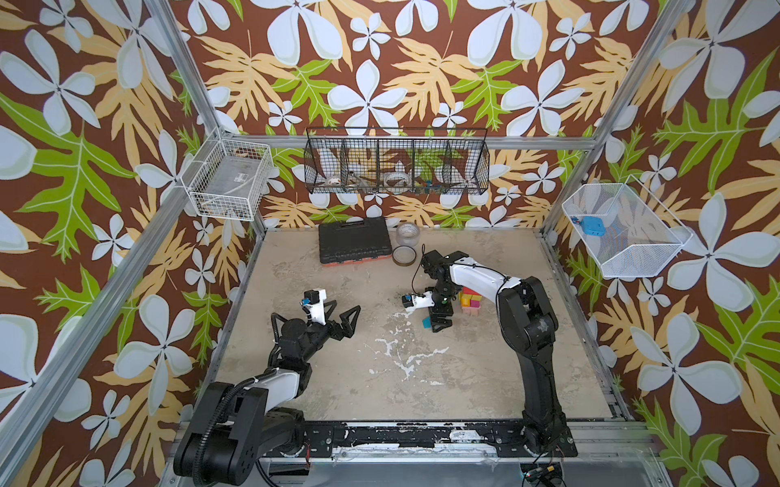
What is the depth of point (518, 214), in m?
1.221
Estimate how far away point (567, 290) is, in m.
1.095
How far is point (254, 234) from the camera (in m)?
1.231
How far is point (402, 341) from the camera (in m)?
0.925
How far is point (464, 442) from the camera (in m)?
0.766
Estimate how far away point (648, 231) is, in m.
0.768
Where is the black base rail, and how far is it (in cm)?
(511, 438), 75.6 cm
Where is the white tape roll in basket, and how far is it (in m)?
(393, 178), 0.998 m
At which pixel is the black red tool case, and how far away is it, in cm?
(356, 241), 114.6 cm
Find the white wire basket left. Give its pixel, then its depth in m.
(229, 179), 0.876 m
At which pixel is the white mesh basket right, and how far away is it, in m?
(641, 235), 0.784 m
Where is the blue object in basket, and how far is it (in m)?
(591, 225), 0.871 m
